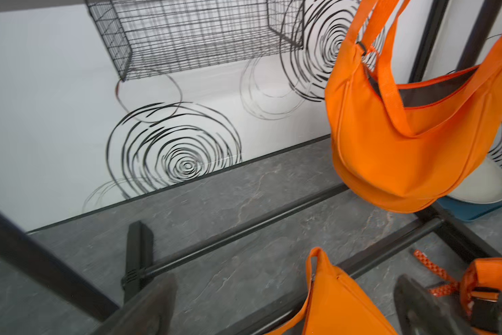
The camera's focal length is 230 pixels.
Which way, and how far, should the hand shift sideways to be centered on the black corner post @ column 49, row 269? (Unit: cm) Maybe 22.1 cm to the left.
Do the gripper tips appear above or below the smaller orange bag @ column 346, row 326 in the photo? In the photo, the gripper tips are above the smaller orange bag @ column 346, row 326.
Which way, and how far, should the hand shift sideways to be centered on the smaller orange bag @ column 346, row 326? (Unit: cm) Maybe 8.1 cm to the right.
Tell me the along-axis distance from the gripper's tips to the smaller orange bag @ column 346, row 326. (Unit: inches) About 4.2 in.
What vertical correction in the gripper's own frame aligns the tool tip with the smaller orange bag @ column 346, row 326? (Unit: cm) Move the gripper 23.5 cm down.
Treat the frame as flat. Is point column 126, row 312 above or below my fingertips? Point column 126, row 312 appears below the fingertips in the frame.
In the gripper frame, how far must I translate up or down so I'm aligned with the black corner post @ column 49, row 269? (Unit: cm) Move the gripper 9.8 cm down.
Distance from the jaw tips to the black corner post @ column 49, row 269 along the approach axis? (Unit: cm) Roughly 8.1 cm ahead of the tips.
